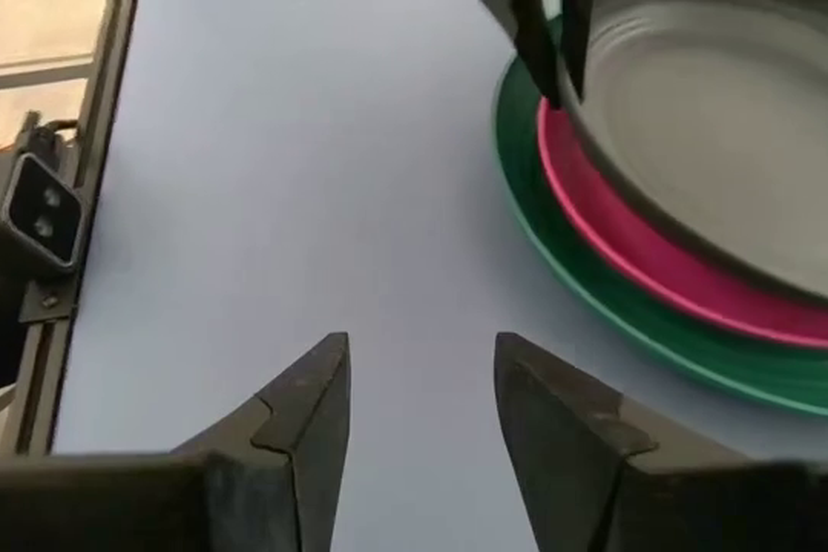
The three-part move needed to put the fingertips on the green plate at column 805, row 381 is 6.1 inches to the right, 1.9 inches down and 2.7 inches forward.
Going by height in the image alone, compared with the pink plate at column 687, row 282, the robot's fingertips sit lower.
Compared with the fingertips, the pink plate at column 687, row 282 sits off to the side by 4.3 inches to the right.
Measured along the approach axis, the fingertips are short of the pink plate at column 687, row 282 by 3.3 inches.
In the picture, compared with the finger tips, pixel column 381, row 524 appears lower.
